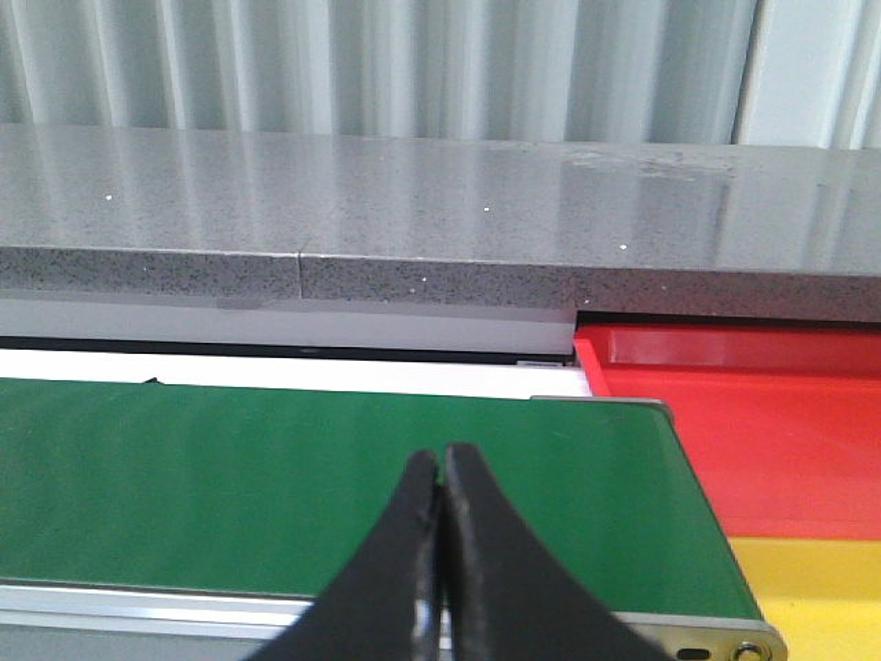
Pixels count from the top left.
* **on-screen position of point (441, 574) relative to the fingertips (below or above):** below
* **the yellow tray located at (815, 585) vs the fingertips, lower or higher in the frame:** lower
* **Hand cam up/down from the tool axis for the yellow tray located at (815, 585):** down
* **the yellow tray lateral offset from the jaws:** right: 183 millimeters
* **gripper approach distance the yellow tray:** 173 millimeters
